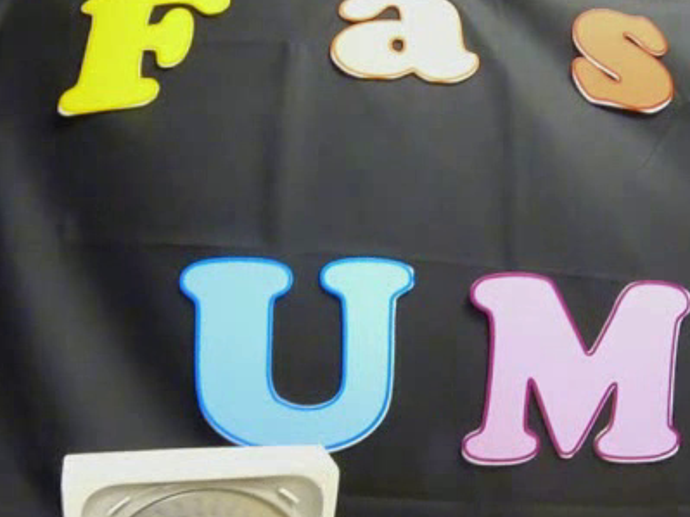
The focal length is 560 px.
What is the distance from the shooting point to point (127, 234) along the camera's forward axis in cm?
80.4

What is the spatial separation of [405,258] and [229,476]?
0.470 meters

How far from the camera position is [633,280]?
2.518 ft

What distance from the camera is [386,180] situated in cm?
81.0

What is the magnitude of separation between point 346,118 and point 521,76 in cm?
30.2

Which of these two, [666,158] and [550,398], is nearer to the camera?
[550,398]

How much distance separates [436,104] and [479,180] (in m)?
0.154

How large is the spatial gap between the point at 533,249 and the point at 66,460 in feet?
2.218

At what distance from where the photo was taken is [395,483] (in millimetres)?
722

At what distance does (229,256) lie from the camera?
792 millimetres

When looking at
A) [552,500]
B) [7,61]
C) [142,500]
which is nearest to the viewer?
[142,500]

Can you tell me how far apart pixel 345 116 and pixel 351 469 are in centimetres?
59.6

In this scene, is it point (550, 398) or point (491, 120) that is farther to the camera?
point (491, 120)

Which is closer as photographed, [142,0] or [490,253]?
[490,253]

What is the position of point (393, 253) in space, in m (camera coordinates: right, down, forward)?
(0.069, -0.009, 0.788)

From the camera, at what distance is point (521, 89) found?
0.836 metres

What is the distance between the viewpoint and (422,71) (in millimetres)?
852

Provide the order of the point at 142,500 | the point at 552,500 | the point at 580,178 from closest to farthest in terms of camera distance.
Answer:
1. the point at 142,500
2. the point at 552,500
3. the point at 580,178

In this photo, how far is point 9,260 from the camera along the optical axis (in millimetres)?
779

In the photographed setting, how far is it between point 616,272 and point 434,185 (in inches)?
12.24

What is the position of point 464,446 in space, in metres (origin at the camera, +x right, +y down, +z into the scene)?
(0.175, 0.297, 0.729)

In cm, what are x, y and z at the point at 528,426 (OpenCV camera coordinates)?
(27.0, 26.3, 73.2)

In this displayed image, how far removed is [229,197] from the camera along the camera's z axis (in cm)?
81.0
